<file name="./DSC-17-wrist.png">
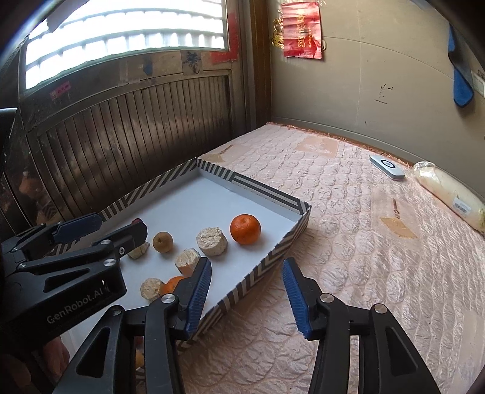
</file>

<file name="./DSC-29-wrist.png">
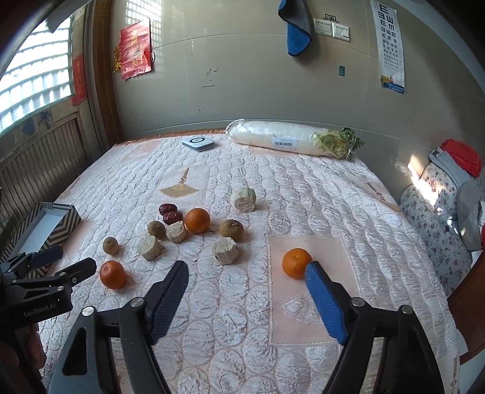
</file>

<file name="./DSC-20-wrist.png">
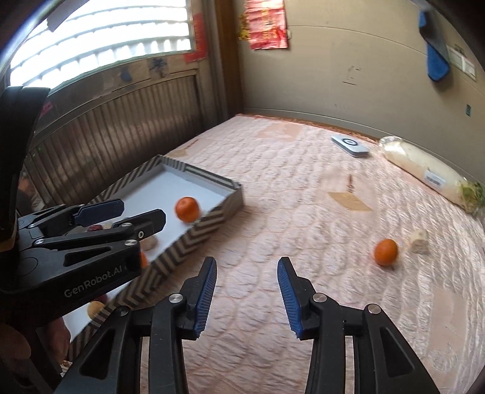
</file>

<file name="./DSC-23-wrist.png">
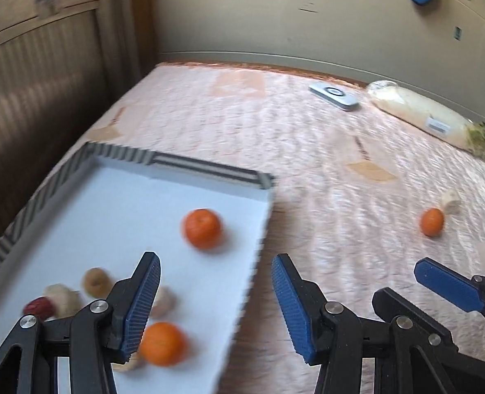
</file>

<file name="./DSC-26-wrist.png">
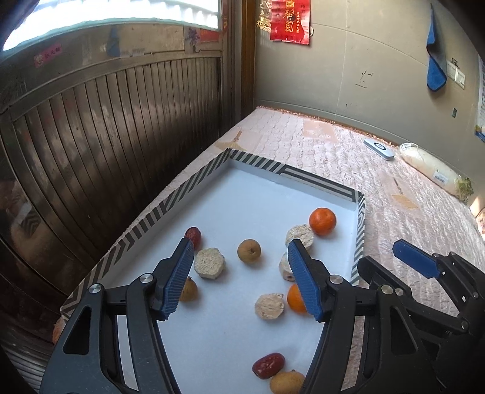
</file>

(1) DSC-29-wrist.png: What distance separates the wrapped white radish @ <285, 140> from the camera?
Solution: 40 cm.
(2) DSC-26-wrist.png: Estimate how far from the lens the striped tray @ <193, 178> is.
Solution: 24 cm.
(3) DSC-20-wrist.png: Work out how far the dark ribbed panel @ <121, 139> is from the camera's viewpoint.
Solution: 41 cm.
